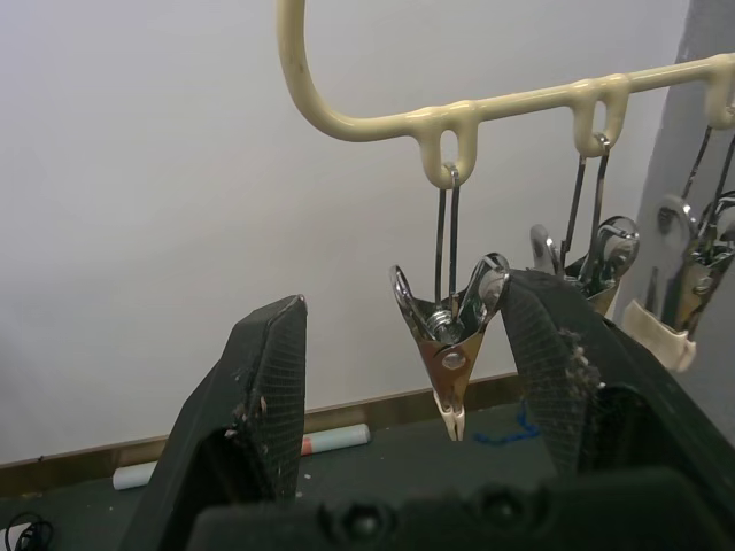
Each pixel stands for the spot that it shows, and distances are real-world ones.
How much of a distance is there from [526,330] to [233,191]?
57.9 cm

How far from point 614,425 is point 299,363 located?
6.0cm

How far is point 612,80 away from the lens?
17.0 centimetres

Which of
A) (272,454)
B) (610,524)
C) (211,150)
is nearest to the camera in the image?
(610,524)

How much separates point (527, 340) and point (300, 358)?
0.156ft

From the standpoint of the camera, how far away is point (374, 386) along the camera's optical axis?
0.850m

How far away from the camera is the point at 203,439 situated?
0.063 metres

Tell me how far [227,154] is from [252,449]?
0.575 meters

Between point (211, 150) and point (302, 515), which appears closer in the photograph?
point (302, 515)

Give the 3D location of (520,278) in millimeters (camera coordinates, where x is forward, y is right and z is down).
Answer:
(98, 32, 1)

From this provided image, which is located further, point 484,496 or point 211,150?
point 211,150

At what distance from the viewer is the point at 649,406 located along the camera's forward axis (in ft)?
0.209

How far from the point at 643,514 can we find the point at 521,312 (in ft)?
0.154

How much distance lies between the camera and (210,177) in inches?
23.56

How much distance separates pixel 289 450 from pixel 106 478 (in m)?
1.096

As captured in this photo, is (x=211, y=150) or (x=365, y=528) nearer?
(x=365, y=528)

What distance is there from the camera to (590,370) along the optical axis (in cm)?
6.7

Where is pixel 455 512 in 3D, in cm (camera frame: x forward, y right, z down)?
(5.5, 1.0, 3.0)

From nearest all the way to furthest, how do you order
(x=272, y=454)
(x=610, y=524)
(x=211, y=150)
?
(x=610, y=524) < (x=272, y=454) < (x=211, y=150)

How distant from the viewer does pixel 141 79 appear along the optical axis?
1.753 ft

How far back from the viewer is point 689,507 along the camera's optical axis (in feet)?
0.165

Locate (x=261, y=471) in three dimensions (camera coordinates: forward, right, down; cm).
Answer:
(6.8, -1.7, 3.0)

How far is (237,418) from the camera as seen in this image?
65 mm
